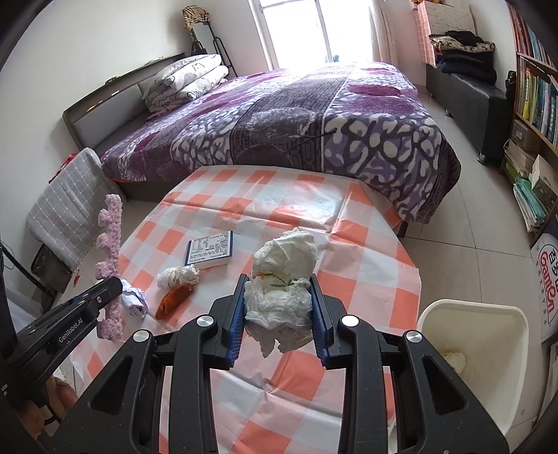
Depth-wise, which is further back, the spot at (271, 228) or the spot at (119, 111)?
the spot at (119, 111)

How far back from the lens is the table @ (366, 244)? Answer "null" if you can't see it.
318 mm

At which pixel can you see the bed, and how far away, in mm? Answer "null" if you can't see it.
(314, 122), 457 mm

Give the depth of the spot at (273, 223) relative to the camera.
373 mm

